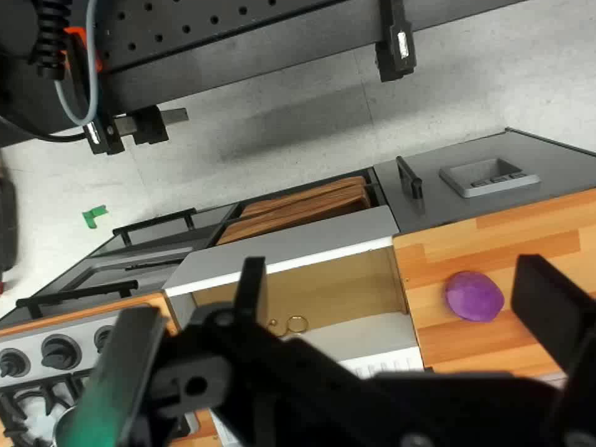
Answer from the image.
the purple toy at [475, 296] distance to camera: 544 millimeters
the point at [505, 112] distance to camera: 1106 millimeters
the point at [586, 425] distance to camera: 72 millimeters
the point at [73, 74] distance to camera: 467 millimeters
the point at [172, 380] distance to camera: 110 millimeters
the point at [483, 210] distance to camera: 591 millimeters
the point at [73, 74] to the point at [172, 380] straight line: 448 millimeters
